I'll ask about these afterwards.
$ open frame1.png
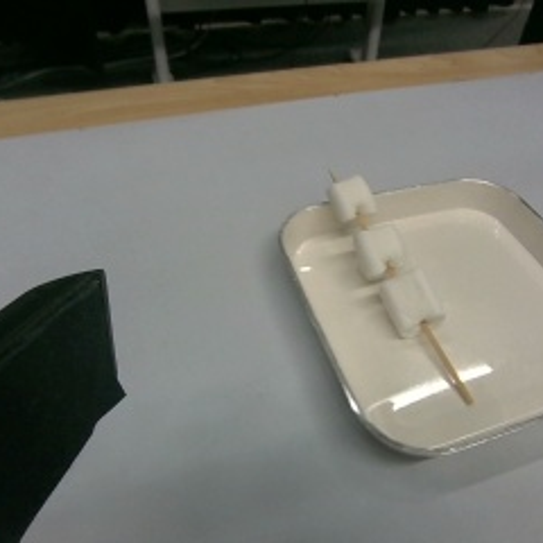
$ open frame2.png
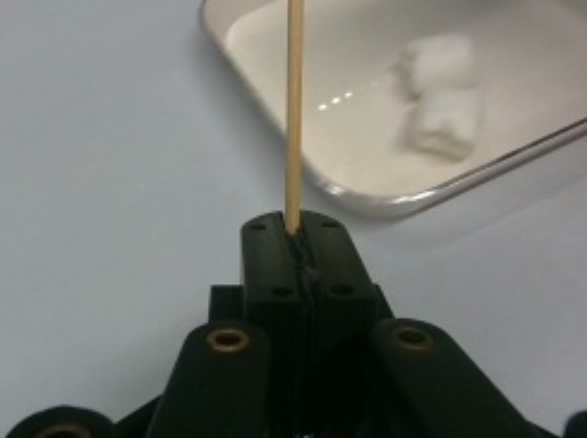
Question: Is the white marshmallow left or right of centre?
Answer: right

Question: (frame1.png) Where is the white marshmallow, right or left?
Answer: right

